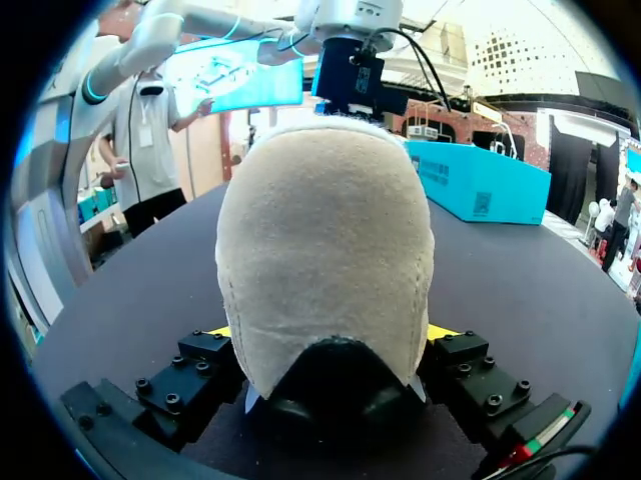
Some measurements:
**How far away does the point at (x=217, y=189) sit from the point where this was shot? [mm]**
604 mm.

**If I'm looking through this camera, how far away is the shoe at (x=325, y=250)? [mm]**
56 mm, roughly.

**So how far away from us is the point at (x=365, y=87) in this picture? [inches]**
Somewhere near 7.6 in.

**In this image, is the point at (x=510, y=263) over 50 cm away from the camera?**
nope

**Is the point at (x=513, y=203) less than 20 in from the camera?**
yep

